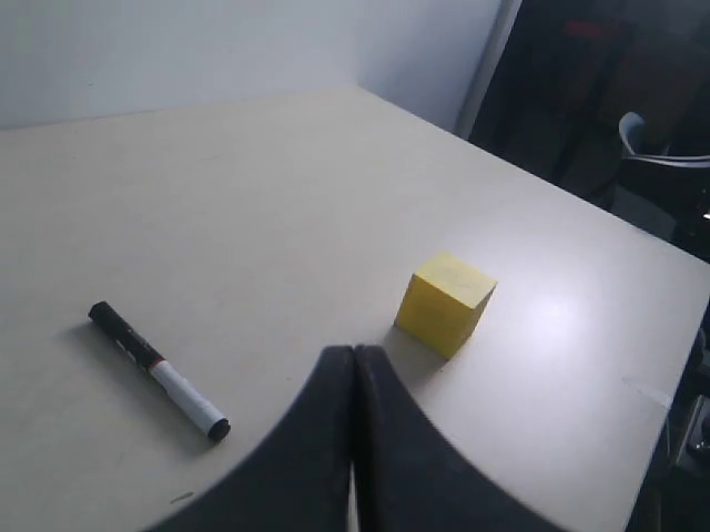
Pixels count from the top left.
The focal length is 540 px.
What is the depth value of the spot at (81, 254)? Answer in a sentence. The z-distance from the camera to the spot at (81, 254) is 18.6 inches.
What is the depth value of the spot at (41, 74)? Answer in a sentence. The z-distance from the camera to the spot at (41, 74) is 23.3 inches.
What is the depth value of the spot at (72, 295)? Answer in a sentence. The z-distance from the camera to the spot at (72, 295) is 17.0 inches.
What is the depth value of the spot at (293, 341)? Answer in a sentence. The z-distance from the camera to the spot at (293, 341) is 17.3 inches.
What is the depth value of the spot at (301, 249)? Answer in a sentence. The z-distance from the camera to the spot at (301, 249) is 21.7 inches.
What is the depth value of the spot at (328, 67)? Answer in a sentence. The z-distance from the camera to the spot at (328, 67) is 37.6 inches.
